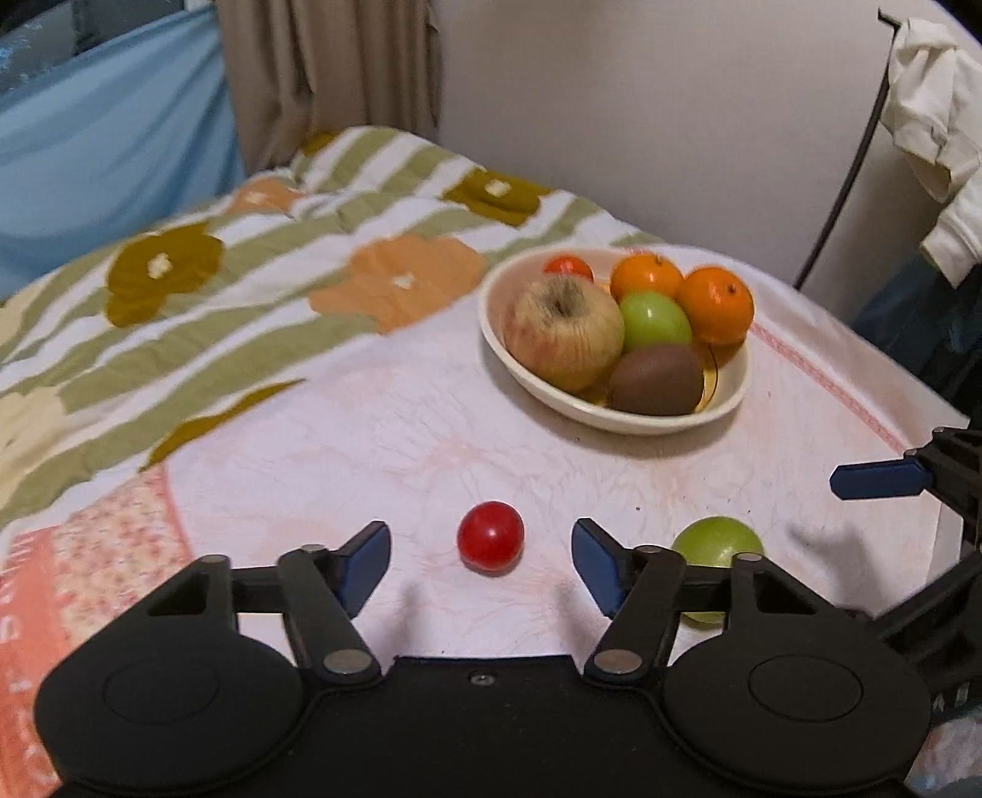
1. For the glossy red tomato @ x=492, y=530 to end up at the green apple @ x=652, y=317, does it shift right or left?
right
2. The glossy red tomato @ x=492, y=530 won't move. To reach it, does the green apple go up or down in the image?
down
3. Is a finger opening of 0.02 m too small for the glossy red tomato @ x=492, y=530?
Yes.
